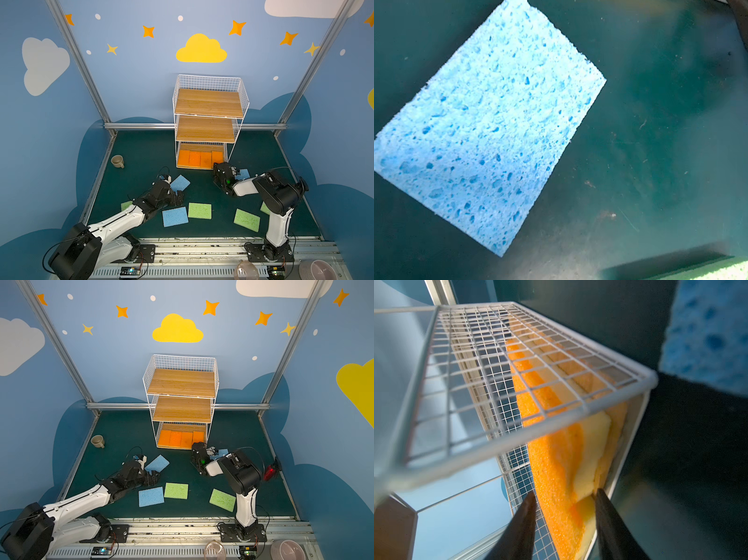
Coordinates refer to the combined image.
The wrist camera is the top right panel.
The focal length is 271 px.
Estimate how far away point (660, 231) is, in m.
0.194
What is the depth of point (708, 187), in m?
0.224
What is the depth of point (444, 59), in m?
0.149
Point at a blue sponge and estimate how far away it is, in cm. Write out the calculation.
Position in the image: (483, 121)
Edges: (427, 207), (577, 49)
Size in pixels = √((577 - 427)² + (207 - 49)²) = 218 px
True size ≈ 11.7 cm
Distance from the camera = focal length · true size / size in pixels = 271 · 11.7 / 218 = 14.5 cm
